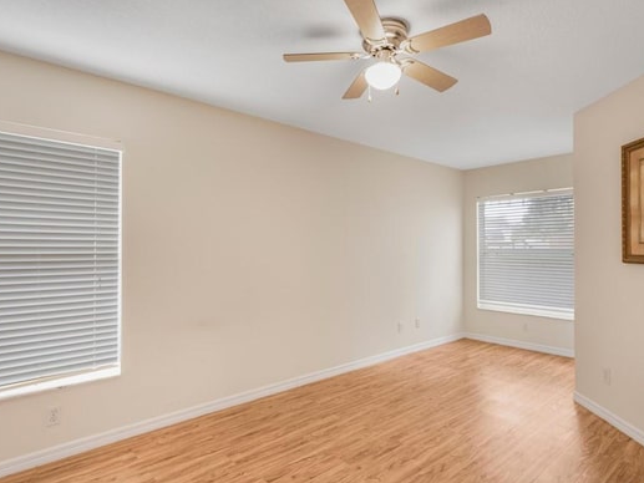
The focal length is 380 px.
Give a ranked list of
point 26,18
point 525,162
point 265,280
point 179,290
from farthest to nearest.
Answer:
point 525,162, point 265,280, point 179,290, point 26,18

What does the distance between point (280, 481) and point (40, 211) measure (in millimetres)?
2329

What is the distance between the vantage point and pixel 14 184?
245 centimetres

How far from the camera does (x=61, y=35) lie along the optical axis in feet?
7.32

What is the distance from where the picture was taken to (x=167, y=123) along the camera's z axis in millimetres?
3087

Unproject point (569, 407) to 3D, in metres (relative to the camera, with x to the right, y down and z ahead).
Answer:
(2.18, 1.46, 3.38)

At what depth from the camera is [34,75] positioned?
2524 millimetres

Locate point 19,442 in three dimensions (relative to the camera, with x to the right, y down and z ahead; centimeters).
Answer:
(-192, 128, 243)

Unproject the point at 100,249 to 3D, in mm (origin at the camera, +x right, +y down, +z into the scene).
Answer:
(-1608, 59, 2781)

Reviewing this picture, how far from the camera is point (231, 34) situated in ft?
7.24

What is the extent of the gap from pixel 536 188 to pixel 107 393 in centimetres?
543

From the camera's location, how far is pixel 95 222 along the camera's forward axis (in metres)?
2.76

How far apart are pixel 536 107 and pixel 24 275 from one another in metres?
4.16

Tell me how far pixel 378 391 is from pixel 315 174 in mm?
2313

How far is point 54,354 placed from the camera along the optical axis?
2.59 meters

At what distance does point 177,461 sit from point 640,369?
3.31 m

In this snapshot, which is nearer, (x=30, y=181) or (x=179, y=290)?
(x=30, y=181)

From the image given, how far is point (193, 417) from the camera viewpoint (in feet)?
10.4

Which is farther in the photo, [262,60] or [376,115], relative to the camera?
[376,115]

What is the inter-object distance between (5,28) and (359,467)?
11.0 feet

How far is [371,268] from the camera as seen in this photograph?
4.73 m

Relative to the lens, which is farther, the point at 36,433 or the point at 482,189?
the point at 482,189

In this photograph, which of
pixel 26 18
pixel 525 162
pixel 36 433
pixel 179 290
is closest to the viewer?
pixel 26 18
